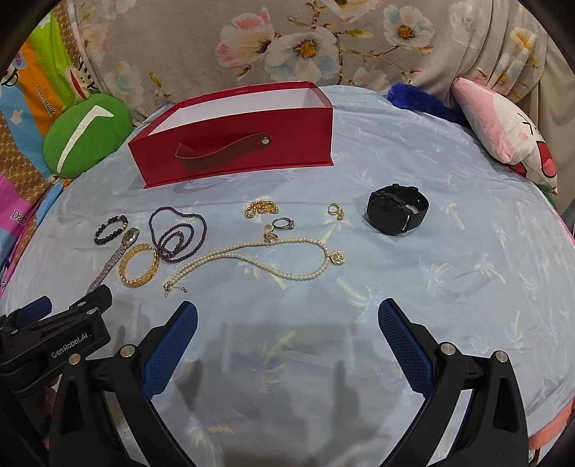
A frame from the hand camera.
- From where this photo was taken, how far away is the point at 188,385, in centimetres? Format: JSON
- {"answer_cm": 13.8}
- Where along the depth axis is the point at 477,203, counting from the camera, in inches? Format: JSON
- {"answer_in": 10.1}
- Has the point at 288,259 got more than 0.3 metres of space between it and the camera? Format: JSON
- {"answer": false}
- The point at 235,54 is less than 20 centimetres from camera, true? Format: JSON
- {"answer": false}
